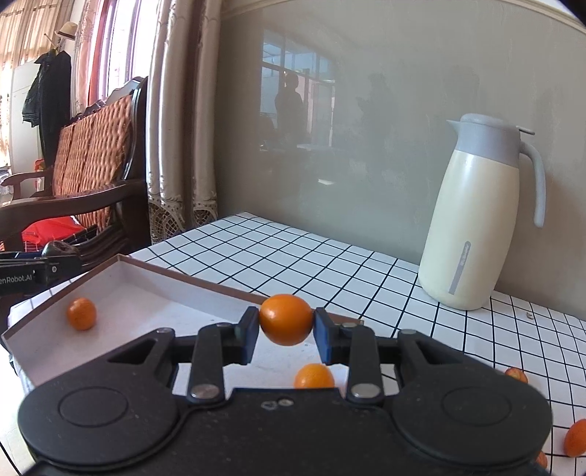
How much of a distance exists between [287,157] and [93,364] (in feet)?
1.884

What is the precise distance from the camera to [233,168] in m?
0.672

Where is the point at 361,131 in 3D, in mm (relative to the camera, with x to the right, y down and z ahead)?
(140, -224, 469)

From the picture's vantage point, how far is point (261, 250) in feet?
1.592

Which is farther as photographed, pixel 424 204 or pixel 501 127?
pixel 424 204

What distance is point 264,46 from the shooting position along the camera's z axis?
0.512 m

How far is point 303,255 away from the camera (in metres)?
0.478

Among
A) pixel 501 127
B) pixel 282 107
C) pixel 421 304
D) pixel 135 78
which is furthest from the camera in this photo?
pixel 135 78

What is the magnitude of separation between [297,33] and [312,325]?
607mm

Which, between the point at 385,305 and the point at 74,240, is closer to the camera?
the point at 385,305

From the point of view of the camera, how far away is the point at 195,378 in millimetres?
61

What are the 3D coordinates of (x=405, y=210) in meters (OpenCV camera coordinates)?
(0.218, -0.073, 0.469)

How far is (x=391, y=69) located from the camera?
393 millimetres

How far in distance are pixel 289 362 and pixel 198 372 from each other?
20.9 cm

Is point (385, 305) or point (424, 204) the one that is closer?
point (385, 305)

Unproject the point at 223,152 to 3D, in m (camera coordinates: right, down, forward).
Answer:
(-0.169, -0.258, 0.675)

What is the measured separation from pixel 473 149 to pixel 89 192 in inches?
33.08

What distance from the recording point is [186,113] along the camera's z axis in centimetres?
57.5

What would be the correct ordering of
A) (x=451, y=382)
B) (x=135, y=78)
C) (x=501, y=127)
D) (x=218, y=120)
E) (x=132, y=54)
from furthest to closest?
(x=132, y=54)
(x=135, y=78)
(x=218, y=120)
(x=501, y=127)
(x=451, y=382)

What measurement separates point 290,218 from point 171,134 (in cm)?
35.3

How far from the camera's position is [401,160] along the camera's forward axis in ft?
1.460

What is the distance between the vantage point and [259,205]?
660 mm

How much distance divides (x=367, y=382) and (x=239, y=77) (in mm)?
708
